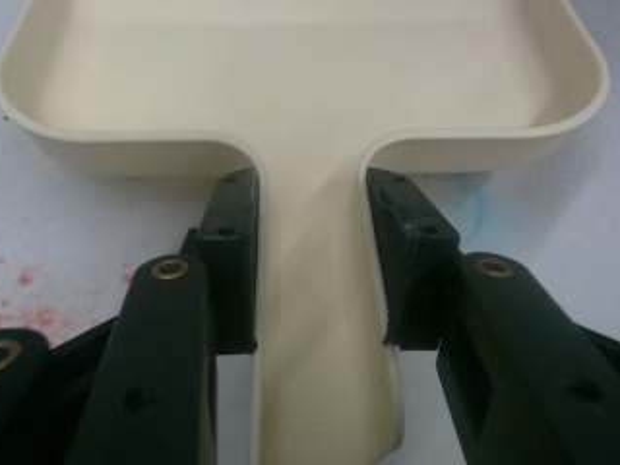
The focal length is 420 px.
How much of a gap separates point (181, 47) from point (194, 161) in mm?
59

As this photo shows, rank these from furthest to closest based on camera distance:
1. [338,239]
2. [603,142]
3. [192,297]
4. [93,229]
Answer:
[603,142] > [93,229] > [338,239] > [192,297]

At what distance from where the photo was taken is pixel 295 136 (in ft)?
0.41

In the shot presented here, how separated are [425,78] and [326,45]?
0.116 ft

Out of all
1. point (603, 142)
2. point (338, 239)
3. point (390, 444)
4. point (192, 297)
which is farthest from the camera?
point (603, 142)

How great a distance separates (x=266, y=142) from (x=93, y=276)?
0.07 m

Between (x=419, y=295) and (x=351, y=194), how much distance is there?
0.04m

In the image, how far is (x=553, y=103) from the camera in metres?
0.13

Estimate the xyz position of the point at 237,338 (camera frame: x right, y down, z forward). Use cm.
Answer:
(-1.3, 1.9, 7.7)

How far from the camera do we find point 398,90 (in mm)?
138

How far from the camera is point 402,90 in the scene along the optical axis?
0.14 metres

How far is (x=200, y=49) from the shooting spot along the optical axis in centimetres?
14.1

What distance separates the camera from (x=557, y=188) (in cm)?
14.8

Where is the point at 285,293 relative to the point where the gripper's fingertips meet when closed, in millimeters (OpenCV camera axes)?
(-5, 19, -5)

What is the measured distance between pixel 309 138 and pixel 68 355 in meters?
0.09

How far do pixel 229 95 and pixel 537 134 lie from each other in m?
0.09

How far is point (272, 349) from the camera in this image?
0.10 m

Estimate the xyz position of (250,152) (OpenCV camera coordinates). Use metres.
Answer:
(-0.014, -0.019, 0.101)

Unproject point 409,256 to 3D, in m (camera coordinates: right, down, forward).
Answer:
(0.017, 0.004, 0.075)

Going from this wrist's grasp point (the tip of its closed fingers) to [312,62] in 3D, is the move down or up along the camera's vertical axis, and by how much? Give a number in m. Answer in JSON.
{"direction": "up", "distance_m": 0.052}

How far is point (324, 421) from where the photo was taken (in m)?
0.09

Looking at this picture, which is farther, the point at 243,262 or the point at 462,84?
the point at 462,84

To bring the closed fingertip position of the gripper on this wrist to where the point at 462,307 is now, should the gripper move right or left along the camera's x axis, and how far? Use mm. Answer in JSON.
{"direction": "right", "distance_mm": 25}

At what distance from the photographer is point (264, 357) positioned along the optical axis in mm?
94

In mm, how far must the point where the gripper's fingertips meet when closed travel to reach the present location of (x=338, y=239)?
10

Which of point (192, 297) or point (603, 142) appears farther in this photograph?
point (603, 142)

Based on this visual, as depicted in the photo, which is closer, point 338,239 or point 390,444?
point 390,444
